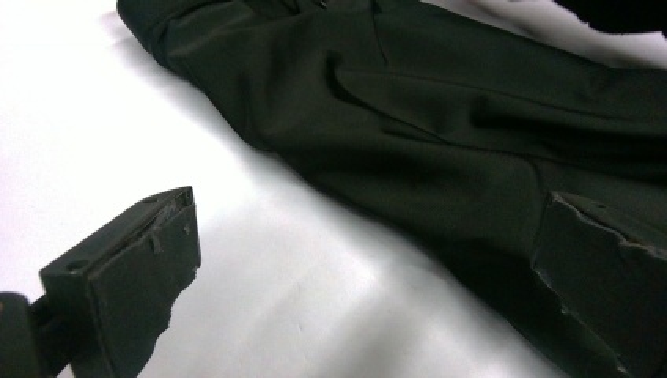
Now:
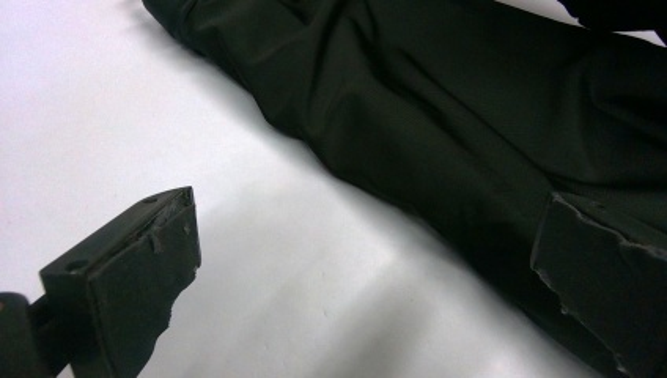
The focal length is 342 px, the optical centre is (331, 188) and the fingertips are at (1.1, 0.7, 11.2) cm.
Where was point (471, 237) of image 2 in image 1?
[453, 249]
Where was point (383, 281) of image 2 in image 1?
[367, 294]
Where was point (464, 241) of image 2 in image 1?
[447, 253]
